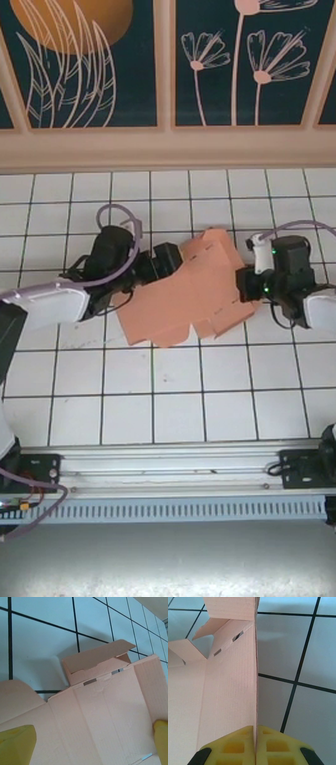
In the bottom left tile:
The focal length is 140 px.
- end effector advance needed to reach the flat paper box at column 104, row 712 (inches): 3.6
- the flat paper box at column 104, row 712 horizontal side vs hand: right
